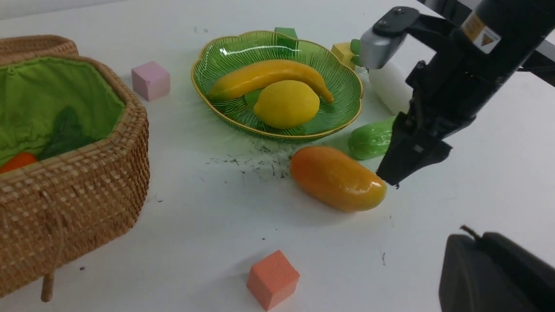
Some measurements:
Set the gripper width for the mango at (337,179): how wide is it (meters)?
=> 0.061m
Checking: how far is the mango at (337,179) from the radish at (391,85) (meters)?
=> 0.240m
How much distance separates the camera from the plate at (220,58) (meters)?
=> 0.662m
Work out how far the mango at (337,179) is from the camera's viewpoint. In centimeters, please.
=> 49.7cm
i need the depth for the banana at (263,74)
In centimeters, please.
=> 62.8cm
